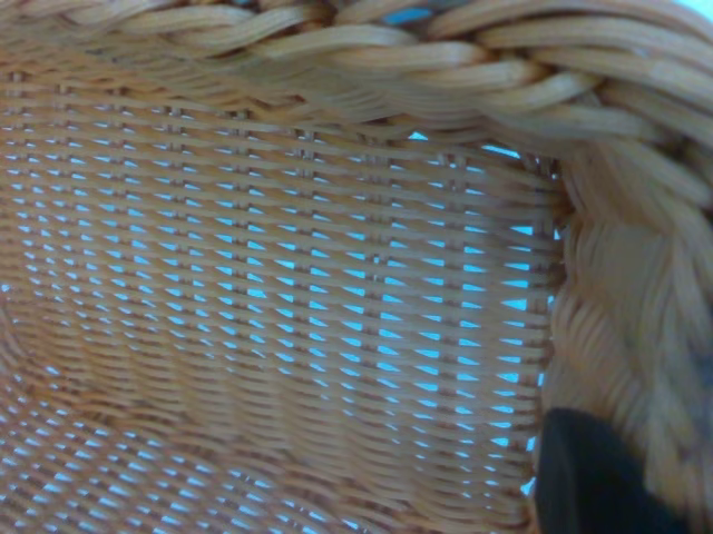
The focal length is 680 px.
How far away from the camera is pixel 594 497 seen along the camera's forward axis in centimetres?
9.3

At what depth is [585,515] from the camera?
0.292ft

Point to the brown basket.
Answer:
[311,312]
